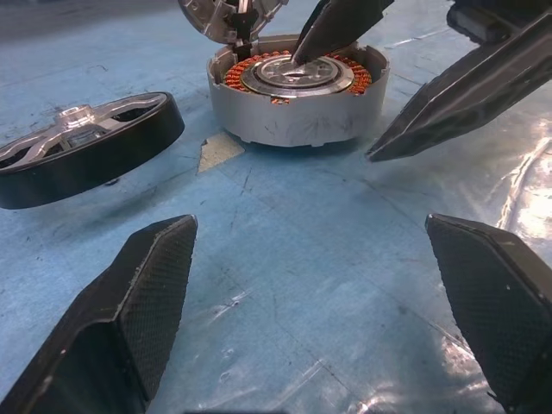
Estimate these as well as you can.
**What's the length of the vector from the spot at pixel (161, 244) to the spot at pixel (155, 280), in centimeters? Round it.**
1 cm

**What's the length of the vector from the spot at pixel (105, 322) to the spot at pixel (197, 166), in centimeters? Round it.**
12 cm

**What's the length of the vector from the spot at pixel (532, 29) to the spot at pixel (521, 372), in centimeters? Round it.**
10 cm

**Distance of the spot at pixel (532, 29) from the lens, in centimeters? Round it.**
10 cm

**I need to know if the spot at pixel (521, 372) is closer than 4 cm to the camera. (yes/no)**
no

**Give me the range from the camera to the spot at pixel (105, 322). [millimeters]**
57 mm

